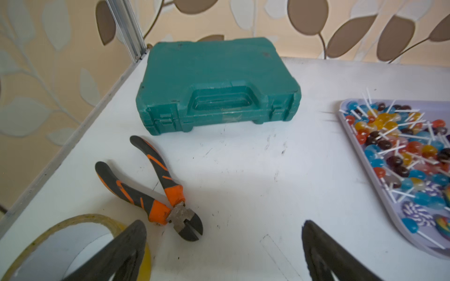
- width of the green tool case in scene: 23 cm
- distance from camera to the green tool case: 24 cm
